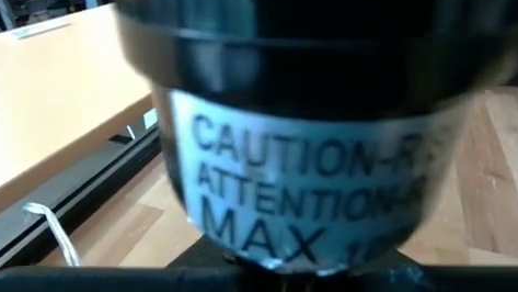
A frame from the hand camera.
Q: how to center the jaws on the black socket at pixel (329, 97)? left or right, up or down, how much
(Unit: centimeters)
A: 0.1cm right / 4.5cm up
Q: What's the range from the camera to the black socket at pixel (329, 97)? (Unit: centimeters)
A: 4.3cm
